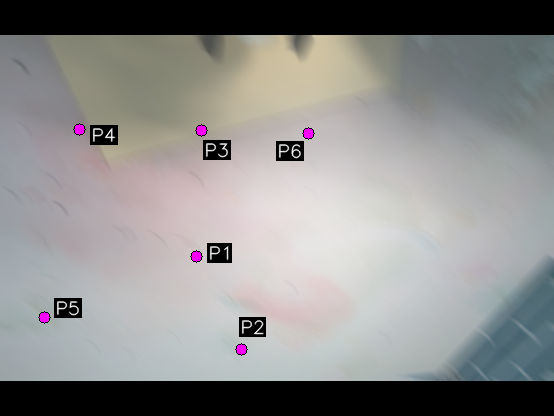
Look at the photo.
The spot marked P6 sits 201 mm from the camera.
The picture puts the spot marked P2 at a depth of 321 mm.
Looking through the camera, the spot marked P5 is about 207 mm away.
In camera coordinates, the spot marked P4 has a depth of 147 mm.
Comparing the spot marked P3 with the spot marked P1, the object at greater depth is the spot marked P1.
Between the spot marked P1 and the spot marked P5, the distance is 134 mm.
